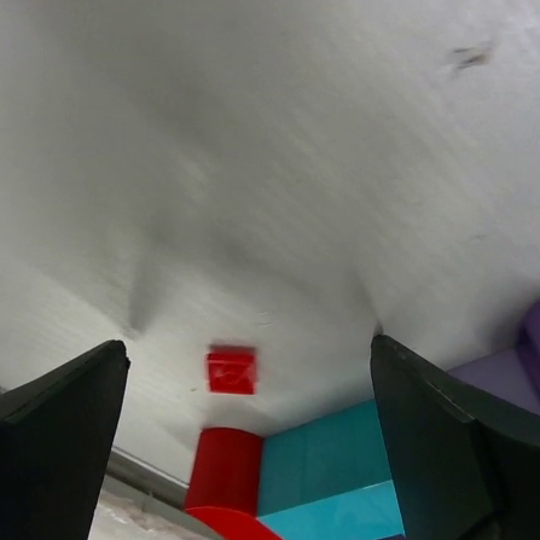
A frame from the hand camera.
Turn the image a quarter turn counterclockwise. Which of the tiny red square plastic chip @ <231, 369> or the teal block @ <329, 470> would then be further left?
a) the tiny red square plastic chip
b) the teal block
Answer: a) the tiny red square plastic chip
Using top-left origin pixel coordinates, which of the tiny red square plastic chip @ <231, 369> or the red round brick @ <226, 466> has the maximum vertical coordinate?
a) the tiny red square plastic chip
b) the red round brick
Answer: b) the red round brick
